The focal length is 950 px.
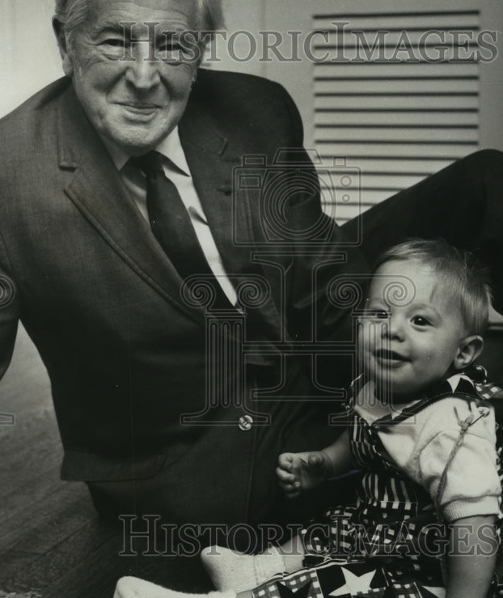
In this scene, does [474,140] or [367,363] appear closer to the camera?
[367,363]

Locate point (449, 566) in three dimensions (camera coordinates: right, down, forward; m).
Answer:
(0.25, 0.34, 1.23)

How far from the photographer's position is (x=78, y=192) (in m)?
1.41

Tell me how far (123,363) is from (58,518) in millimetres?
346

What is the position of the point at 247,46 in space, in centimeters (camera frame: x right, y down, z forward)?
(-1, -38, 143)

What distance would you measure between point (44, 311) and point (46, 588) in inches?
16.4

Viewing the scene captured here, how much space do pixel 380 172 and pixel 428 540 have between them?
639 mm

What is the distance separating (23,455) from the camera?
185cm

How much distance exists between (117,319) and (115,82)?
35 cm

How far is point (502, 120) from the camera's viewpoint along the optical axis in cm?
158

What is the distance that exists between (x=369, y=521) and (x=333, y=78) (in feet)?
2.37

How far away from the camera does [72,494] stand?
1707 mm

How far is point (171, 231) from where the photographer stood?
145 centimetres

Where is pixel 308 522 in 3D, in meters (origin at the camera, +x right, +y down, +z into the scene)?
(0.09, 0.34, 1.47)

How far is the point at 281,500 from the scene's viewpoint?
4.94 ft

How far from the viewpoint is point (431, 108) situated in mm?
1596

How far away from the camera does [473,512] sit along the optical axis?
122 centimetres

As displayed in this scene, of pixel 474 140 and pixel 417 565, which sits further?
pixel 474 140

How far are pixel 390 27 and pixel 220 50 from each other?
0.30 m

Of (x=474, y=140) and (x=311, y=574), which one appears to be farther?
(x=474, y=140)

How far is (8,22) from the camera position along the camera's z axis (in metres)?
1.46
